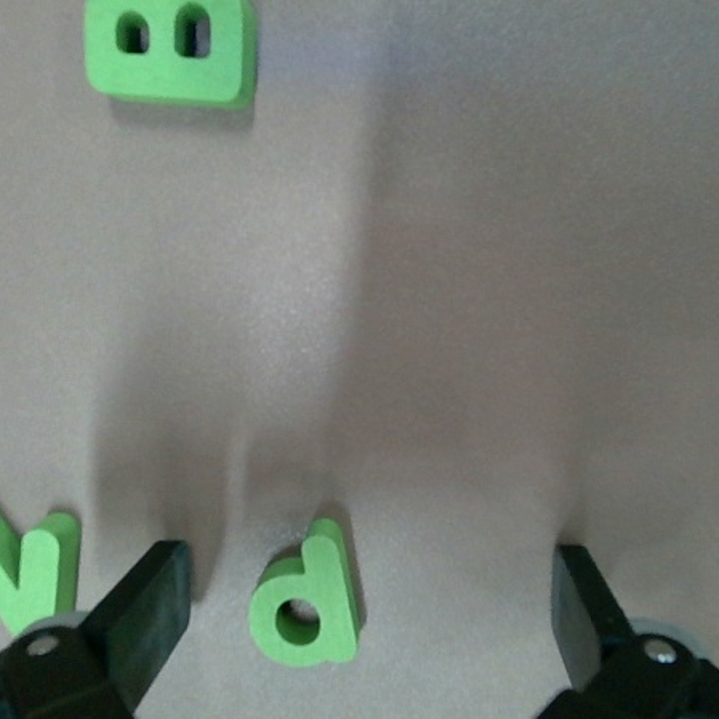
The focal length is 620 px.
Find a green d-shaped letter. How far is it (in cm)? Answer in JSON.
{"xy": [306, 599], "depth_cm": 14.0}
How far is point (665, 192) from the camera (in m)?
0.126
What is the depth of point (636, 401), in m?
0.135
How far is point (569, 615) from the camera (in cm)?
13.3
